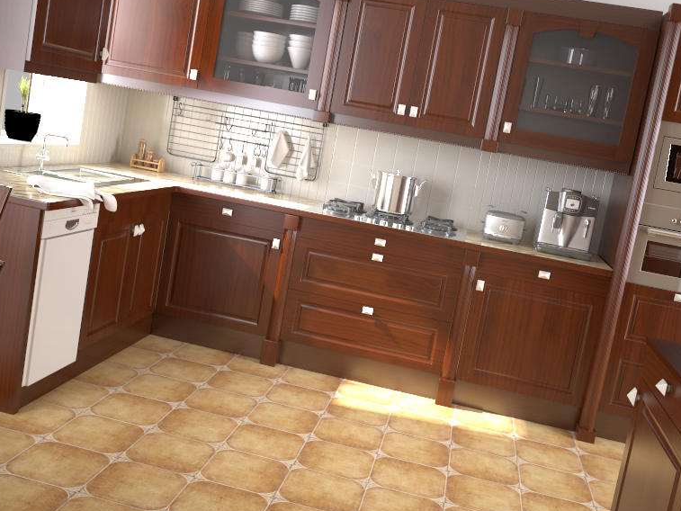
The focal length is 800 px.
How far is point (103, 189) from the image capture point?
342 centimetres

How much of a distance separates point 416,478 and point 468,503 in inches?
8.8

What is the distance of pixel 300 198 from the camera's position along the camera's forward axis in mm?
4452

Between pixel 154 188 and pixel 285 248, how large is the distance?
0.71m

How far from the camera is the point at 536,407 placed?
12.9 ft

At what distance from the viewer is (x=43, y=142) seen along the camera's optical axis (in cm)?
364

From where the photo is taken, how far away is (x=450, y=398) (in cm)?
392

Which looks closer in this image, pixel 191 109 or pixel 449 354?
pixel 449 354

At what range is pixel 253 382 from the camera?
3.78 m

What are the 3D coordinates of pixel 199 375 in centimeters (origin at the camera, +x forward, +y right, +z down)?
(374, -66, 56)

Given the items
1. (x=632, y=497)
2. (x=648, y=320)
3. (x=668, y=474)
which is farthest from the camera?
(x=648, y=320)

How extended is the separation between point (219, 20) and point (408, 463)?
237 centimetres

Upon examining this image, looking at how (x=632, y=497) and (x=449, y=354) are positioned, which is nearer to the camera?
(x=632, y=497)

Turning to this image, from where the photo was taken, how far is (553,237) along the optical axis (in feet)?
13.1

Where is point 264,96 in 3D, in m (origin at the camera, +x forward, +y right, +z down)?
(4.04, -0.39, -0.81)

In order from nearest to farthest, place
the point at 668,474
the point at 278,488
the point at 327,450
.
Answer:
the point at 668,474
the point at 278,488
the point at 327,450

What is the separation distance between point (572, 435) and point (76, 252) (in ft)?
7.93

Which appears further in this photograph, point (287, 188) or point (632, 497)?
point (287, 188)

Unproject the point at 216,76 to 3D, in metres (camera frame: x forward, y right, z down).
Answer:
(4.07, -0.64, -0.93)

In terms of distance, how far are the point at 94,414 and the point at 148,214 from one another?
108 cm

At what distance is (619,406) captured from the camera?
3829 millimetres

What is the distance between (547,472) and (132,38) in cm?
292

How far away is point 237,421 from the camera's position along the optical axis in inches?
130
